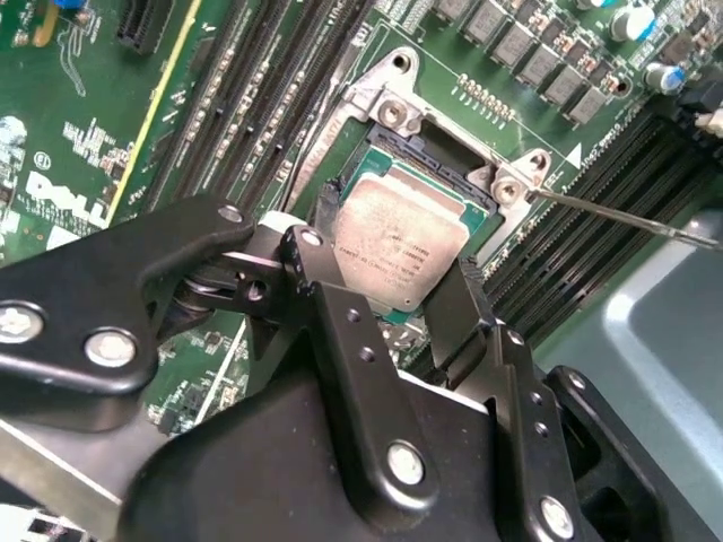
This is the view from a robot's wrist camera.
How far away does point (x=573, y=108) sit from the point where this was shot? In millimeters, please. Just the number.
135
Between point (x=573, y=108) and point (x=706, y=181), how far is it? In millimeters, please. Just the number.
60
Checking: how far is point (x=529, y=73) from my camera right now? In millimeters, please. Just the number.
129
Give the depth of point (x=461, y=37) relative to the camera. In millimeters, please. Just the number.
130
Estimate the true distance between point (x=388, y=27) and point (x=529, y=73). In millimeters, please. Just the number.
43
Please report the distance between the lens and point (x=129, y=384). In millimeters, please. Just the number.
58
